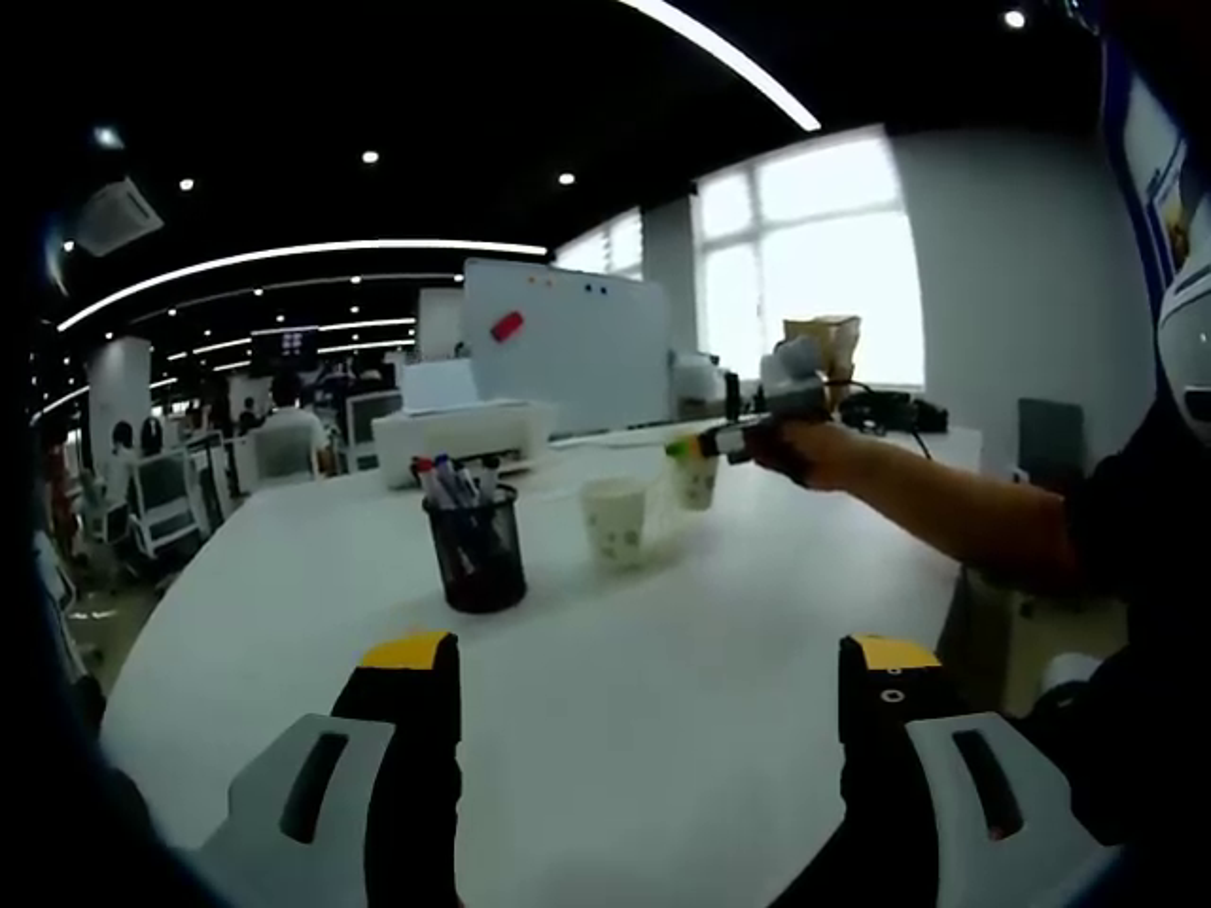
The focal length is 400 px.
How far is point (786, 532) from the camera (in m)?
0.469
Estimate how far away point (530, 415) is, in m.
0.908
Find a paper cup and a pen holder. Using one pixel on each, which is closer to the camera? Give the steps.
Paper cup: at (612, 502), depth ≈ 37.5 cm
Pen holder: at (477, 543), depth ≈ 30.6 cm
Compare the depths: 30.6 < 37.5
Closer to the camera: pen holder
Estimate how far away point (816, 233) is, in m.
2.146
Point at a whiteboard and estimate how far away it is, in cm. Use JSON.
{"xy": [587, 354], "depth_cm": 141.4}
